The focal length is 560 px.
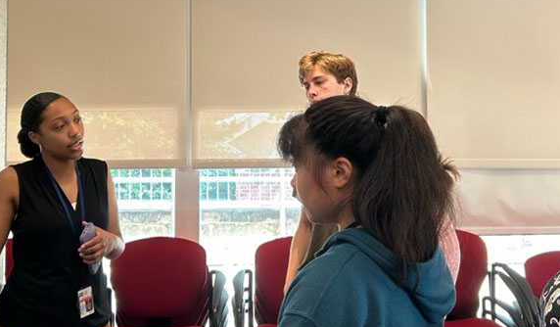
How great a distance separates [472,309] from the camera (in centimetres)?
287

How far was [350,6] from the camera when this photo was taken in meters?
3.12

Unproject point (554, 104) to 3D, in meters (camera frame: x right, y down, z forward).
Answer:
(1.49, -0.32, 3.19)

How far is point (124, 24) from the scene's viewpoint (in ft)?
9.82

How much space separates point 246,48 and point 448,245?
2032 mm

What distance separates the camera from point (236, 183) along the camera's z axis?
3.12 m

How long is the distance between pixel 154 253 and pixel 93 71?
1010mm

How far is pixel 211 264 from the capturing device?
314cm

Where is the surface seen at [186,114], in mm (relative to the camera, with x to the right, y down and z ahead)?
(-502, -264, 3020)

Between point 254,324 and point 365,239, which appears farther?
point 254,324

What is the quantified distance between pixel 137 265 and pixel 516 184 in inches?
82.3

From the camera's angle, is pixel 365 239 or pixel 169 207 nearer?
pixel 365 239

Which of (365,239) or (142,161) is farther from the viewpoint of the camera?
(142,161)

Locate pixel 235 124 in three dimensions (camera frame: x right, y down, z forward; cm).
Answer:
(-24, -21, 303)

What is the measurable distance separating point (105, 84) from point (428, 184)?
2.41m

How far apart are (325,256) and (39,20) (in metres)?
2.63

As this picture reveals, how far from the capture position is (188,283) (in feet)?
9.19

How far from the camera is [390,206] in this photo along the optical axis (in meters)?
0.88

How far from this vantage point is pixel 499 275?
290cm

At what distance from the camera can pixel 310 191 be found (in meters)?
0.94
